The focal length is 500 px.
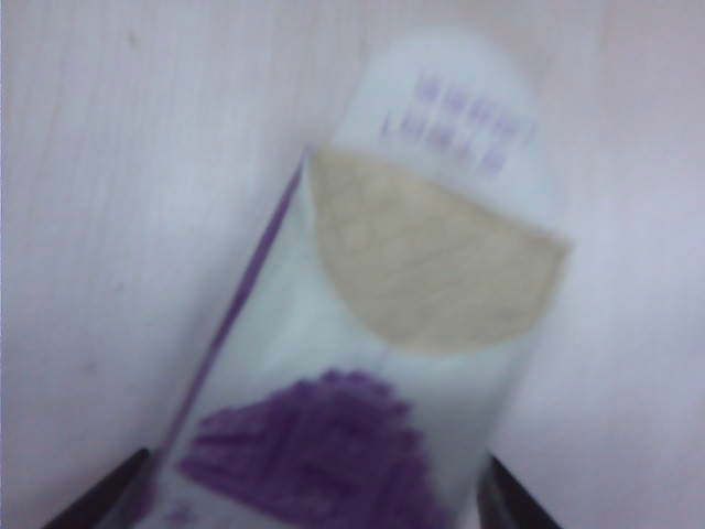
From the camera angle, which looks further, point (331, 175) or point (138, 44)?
point (138, 44)

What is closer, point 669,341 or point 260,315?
point 260,315

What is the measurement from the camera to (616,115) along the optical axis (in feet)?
0.40

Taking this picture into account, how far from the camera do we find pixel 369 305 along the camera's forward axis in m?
0.09

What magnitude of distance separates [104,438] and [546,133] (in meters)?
0.12

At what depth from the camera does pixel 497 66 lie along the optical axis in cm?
12.0

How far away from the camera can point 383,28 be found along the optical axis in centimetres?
11.8

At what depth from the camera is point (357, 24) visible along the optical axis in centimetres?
11.8

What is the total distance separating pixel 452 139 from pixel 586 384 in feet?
0.21

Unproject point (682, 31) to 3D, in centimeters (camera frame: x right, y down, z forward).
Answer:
(8.1, -5.9, 12.6)

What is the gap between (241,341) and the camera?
0.09m

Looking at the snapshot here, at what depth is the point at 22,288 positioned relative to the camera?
106mm

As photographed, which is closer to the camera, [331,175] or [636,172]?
[331,175]

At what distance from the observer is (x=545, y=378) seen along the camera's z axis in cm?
11.4

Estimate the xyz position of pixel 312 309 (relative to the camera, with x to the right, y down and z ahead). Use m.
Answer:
(-0.009, 0.007, 0.086)

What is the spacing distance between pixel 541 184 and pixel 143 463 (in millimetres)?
101

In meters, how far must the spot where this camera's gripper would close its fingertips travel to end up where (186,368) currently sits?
0.03

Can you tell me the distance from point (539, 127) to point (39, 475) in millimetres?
133

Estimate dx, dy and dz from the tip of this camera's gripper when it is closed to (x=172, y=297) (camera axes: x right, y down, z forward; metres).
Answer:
(-0.032, -0.031, 0.013)

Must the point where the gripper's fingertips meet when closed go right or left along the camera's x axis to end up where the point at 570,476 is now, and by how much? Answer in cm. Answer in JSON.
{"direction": "right", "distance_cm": 5.6}

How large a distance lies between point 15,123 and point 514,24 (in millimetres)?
116

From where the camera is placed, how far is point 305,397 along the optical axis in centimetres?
8.4

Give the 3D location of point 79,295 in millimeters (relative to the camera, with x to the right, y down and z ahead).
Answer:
(-60, 6, 107)
